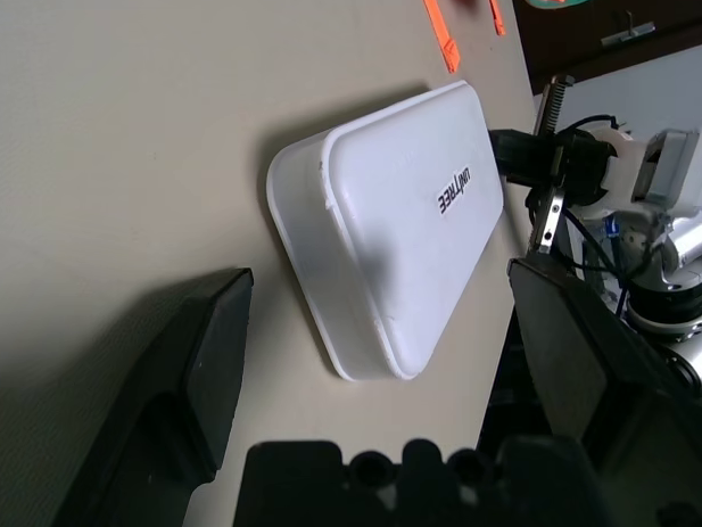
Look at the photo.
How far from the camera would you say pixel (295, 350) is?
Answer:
156 mm
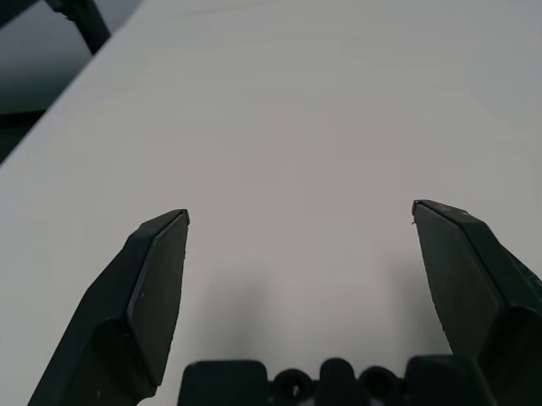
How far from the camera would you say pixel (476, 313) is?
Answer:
86 mm
